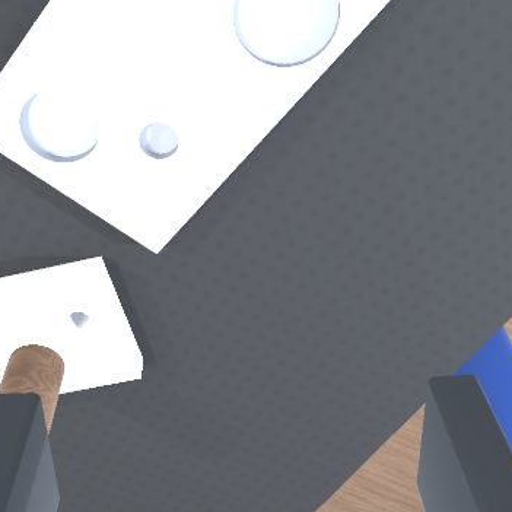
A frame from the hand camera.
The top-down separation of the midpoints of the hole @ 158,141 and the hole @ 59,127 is 1.5 inches.
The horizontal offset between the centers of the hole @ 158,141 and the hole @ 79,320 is 3.7 inches.
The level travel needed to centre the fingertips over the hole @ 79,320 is 6.1 inches.
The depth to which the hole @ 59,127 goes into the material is 0.2 inches.
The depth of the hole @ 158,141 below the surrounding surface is 0.2 inches.
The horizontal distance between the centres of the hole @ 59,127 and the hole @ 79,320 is 3.6 inches.
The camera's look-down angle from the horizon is 56 deg.
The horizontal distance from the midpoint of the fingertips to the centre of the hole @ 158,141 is 2.4 inches.
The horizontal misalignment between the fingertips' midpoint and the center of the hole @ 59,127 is 3.2 inches.
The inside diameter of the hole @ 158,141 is 0.6 inches.
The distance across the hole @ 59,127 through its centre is 1.2 inches.
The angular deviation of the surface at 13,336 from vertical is 90 deg.
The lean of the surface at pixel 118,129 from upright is 90 deg.
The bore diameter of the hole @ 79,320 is 0.4 inches.
